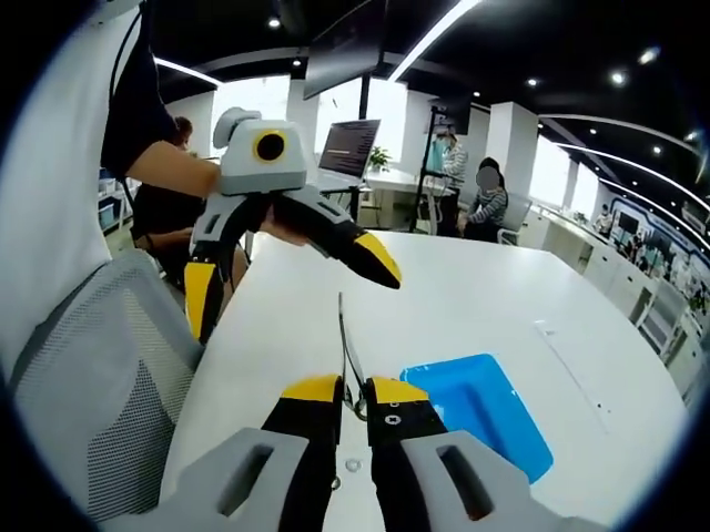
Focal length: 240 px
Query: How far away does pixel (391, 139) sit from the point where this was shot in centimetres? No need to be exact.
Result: 380 centimetres
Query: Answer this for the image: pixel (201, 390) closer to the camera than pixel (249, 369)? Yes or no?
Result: yes
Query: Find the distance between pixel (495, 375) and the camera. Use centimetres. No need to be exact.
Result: 22 centimetres
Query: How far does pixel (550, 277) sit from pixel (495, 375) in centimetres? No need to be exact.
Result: 62 centimetres
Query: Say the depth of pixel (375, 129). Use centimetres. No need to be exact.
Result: 69 centimetres
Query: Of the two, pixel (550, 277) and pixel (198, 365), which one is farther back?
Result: pixel (550, 277)
